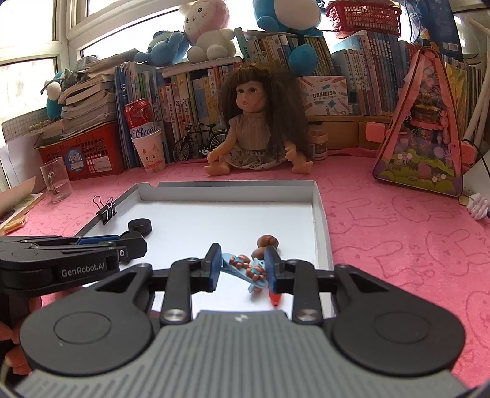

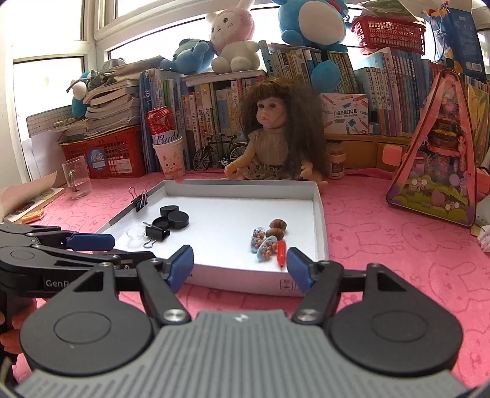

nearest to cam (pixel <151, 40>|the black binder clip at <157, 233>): the black binder clip at <157, 233>
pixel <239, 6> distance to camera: 51.9 centimetres
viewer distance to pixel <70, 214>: 41.5 centimetres
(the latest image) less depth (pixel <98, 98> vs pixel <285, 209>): pixel <285, 209>
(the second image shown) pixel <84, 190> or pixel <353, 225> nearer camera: pixel <353, 225>
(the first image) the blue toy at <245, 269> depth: 14.0 centimetres
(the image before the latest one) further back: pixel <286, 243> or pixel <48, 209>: pixel <48, 209>
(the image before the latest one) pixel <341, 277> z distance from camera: 7.7 centimetres
